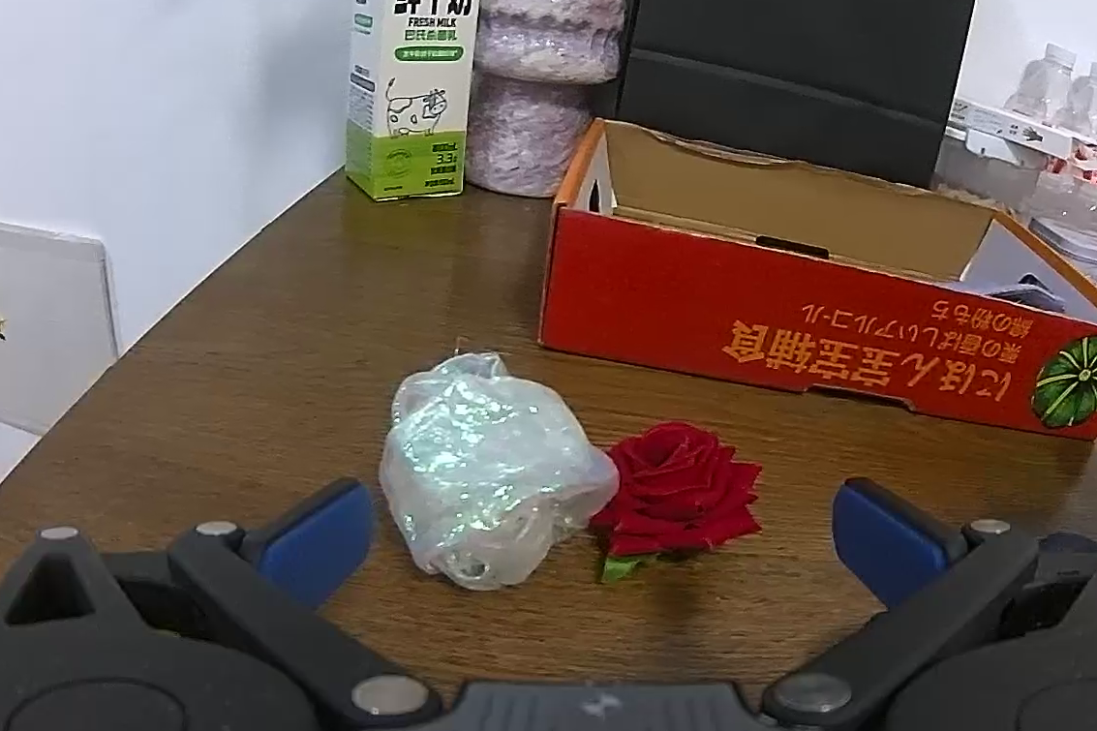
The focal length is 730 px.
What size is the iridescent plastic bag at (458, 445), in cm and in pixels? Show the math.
Real size ≈ 6.5 cm
Opposite edges: (402, 382), (549, 548)
Size in pixels = √((549 - 402)² + (548 - 382)²) = 222 px
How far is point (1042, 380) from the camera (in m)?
0.329
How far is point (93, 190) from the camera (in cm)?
67.4
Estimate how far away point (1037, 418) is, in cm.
34.0
